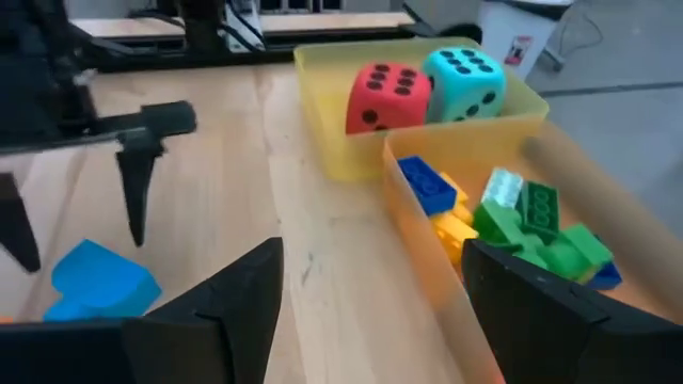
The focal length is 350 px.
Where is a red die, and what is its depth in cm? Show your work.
Position in the image: (392, 86)
Endpoints: (350, 98), (429, 98)
Size in pixels = 429 - 350 = 79 px
Real size ≈ 7.9 cm
Depth = focal length * real size / size in pixels = 350 * 7.9 / 79 = 35.0 cm
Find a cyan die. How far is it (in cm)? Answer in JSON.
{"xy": [465, 74], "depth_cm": 37.0}
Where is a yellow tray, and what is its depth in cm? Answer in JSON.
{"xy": [331, 63], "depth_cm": 44.5}
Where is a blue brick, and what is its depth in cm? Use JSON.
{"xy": [434, 192], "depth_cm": 28.5}
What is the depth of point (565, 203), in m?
0.35
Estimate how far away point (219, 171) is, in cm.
36.2
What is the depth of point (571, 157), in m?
0.34
